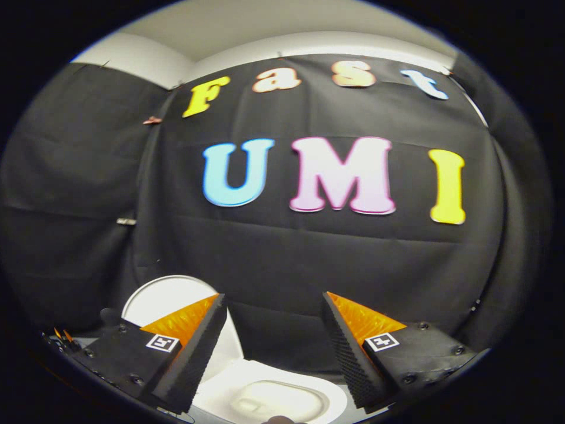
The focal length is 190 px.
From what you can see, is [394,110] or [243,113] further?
[243,113]

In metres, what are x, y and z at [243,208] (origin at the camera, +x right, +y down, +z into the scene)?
(-0.156, -0.018, 0.758)

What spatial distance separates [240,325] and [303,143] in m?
0.936

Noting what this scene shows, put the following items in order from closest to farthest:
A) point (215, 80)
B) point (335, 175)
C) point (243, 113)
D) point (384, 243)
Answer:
point (384, 243), point (335, 175), point (243, 113), point (215, 80)

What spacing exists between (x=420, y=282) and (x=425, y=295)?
69 millimetres

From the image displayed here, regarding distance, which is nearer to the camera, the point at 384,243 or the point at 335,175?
the point at 384,243

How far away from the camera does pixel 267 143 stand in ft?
2.508

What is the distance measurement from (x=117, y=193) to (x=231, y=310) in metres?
0.937

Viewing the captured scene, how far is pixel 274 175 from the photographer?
73.5cm

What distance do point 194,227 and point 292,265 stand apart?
0.492 meters

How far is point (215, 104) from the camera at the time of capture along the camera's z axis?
0.900 metres

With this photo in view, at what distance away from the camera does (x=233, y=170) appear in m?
0.794

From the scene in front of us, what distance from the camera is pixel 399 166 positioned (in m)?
0.592

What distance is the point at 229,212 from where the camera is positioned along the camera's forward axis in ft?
2.544

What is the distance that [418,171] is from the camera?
565 mm

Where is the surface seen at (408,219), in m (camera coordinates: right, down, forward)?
(0.433, 0.026, 0.565)

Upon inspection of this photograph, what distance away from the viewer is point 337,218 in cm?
64.4
